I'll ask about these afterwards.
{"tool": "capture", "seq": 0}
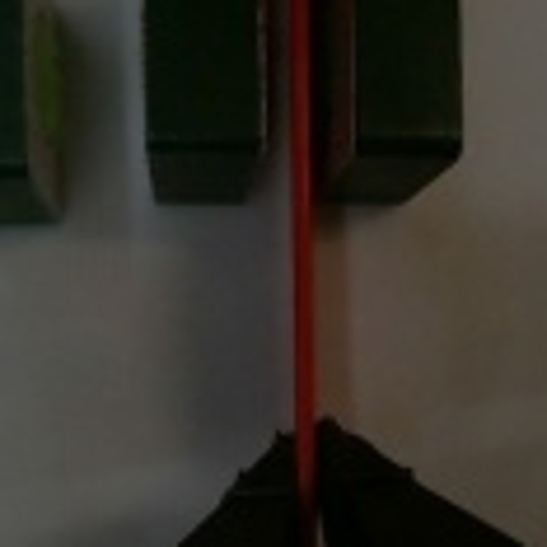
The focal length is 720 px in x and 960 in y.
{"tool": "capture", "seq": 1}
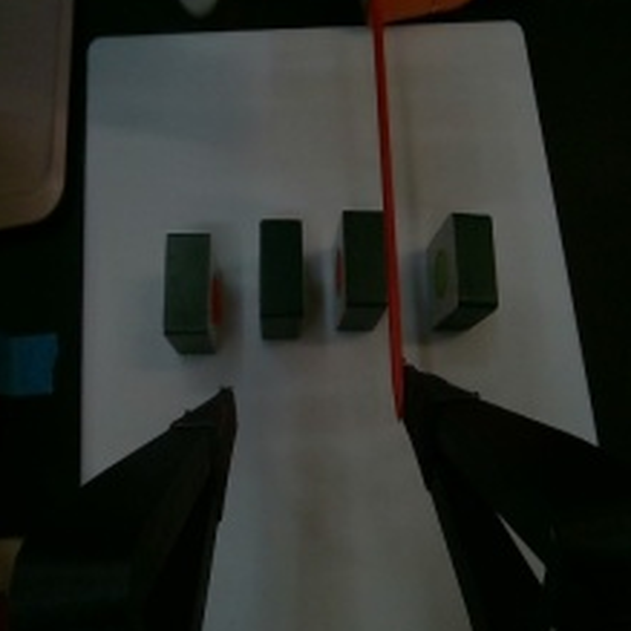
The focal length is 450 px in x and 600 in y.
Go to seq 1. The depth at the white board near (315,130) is 25.3 centimeters.
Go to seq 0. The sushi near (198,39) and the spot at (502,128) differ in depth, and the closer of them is the sushi near (198,39).
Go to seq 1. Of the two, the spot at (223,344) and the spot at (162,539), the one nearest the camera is the spot at (162,539).
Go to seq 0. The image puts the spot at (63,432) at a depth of 14.7 centimeters.
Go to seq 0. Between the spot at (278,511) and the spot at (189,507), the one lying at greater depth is the spot at (189,507).
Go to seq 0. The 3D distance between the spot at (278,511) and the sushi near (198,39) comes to 5.6 centimeters.
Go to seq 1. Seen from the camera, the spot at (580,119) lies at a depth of 26.1 centimeters.
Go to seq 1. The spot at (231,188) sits 24.3 centimeters from the camera.
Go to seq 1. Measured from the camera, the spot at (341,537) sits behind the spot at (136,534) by 13.4 centimeters.
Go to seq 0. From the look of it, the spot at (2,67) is 11.5 centimeters from the camera.
